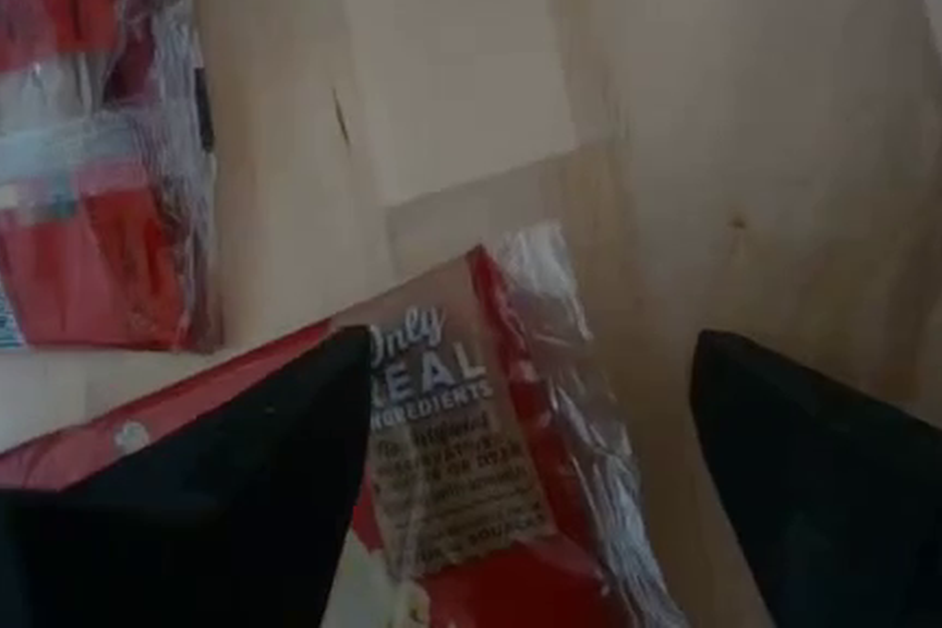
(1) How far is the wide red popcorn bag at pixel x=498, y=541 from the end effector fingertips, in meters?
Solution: 0.03 meters
